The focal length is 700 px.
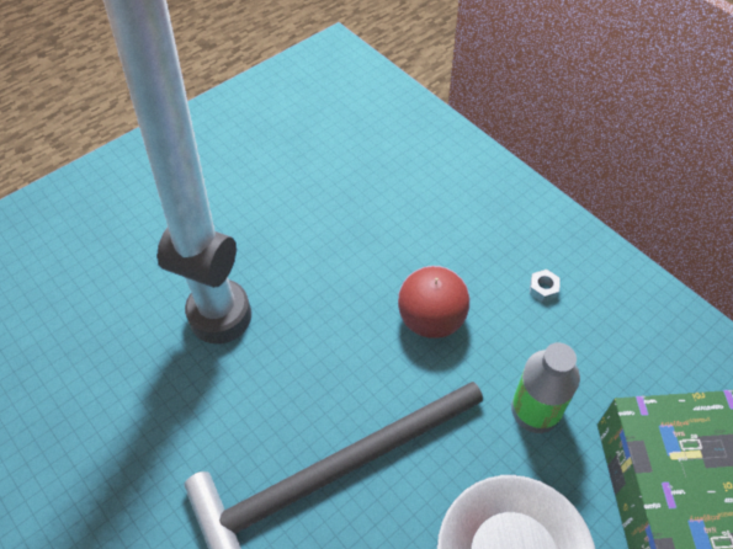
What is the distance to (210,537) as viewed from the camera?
674mm

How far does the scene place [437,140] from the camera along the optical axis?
992mm

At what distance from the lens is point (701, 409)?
2.249ft

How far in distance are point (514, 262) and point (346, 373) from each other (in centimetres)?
25.5

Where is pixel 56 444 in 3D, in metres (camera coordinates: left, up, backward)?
(0.327, -0.180, -0.754)

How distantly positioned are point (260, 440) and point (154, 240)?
30.8 cm

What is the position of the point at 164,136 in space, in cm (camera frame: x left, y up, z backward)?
(16.5, 11.4, -58.0)

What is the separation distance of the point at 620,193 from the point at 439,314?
0.680 m

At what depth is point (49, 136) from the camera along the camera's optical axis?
6.482 ft

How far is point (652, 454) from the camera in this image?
66.1 cm

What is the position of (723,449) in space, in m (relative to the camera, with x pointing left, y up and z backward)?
(-0.341, -0.168, -0.662)

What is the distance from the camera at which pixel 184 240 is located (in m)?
0.680

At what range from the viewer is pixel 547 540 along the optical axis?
2.246 ft

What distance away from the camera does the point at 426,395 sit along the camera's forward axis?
77.6cm

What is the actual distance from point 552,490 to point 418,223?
1.221 ft

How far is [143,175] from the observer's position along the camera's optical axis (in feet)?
3.160
